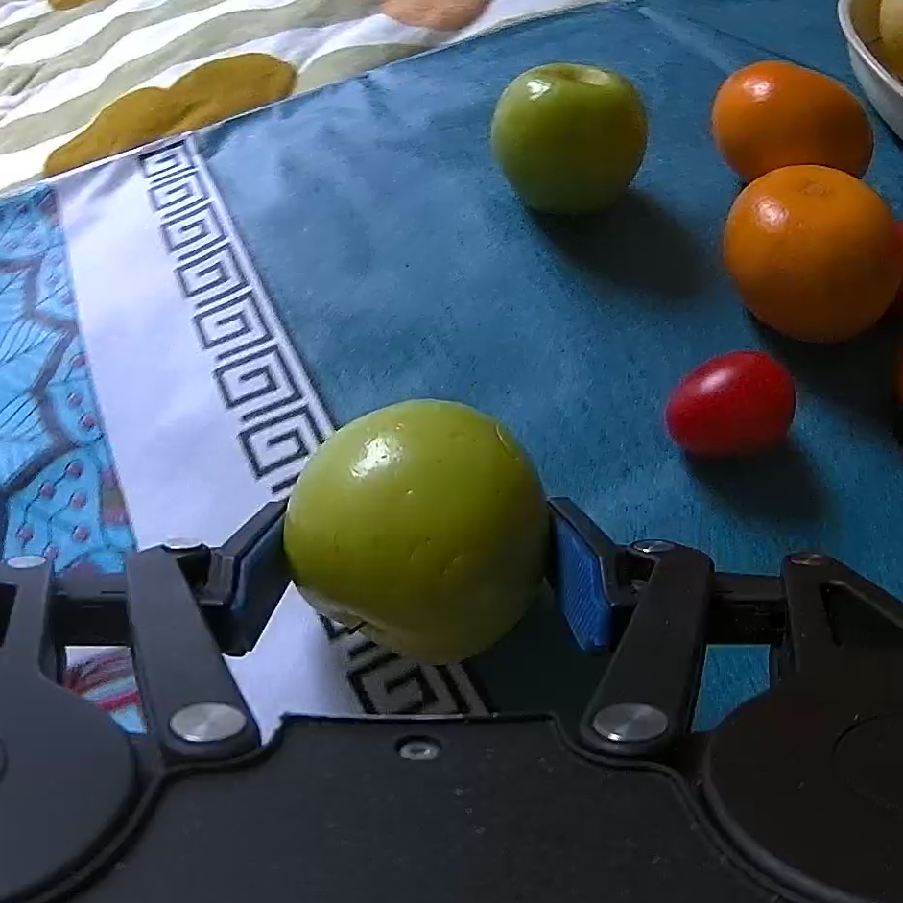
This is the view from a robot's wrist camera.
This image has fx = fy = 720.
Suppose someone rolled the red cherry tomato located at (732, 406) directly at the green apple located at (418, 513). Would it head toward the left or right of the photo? left
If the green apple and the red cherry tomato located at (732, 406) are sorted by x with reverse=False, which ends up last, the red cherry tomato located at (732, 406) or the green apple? the red cherry tomato
